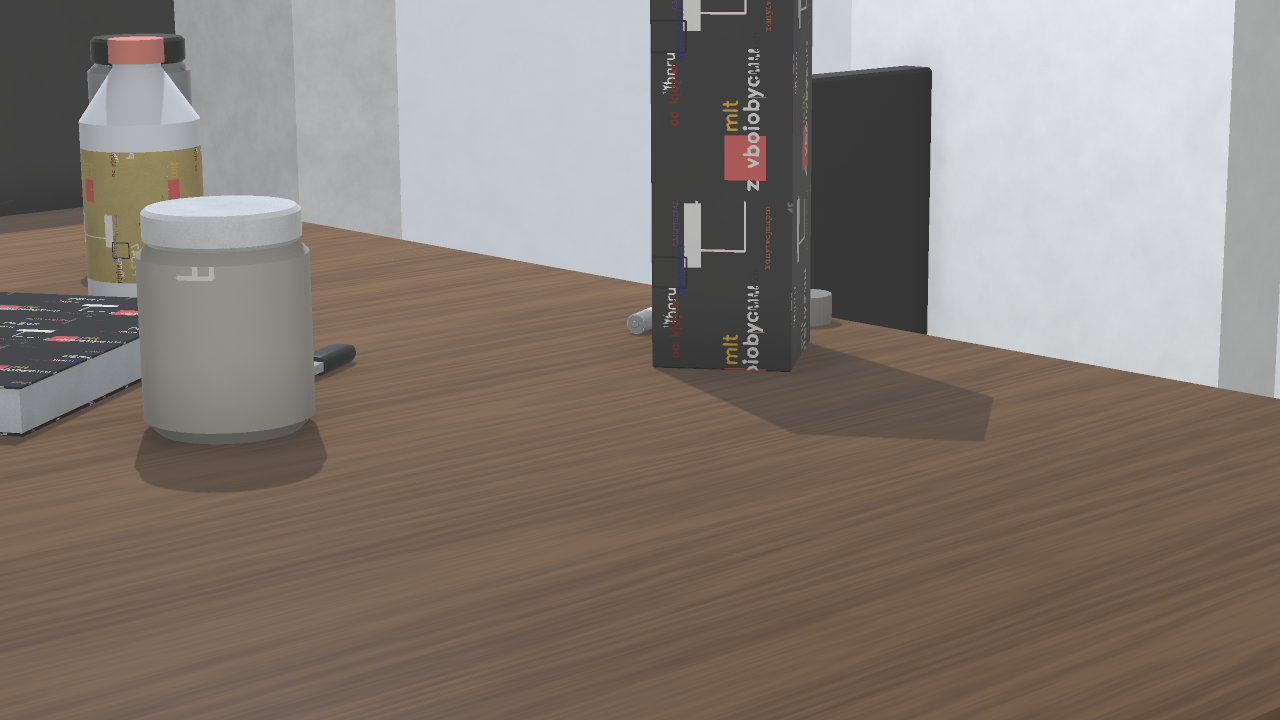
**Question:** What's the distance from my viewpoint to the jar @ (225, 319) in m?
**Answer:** 0.961

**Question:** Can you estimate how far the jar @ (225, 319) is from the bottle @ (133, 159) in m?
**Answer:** 0.327

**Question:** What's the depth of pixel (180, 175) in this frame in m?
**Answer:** 1.272

